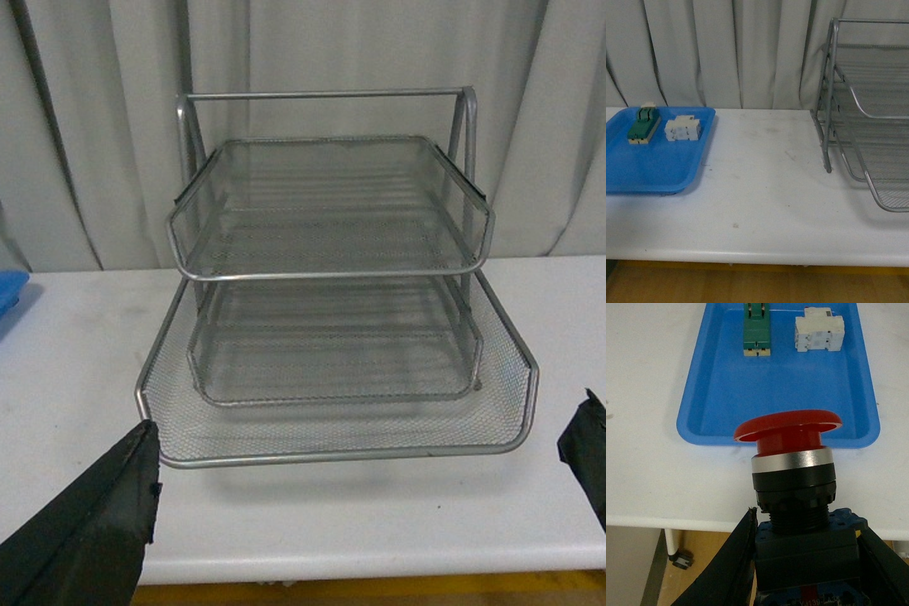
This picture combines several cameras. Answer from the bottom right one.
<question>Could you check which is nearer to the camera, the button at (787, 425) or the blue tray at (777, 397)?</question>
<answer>the button</answer>
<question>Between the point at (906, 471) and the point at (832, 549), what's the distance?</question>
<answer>299 millimetres</answer>
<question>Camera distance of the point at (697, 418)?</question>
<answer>361 millimetres</answer>
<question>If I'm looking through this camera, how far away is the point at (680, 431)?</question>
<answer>329 millimetres</answer>
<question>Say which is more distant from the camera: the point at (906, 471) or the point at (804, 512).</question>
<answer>the point at (906, 471)</answer>
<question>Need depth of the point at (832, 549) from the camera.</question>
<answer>75 millimetres</answer>
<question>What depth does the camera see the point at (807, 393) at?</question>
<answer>385 millimetres</answer>
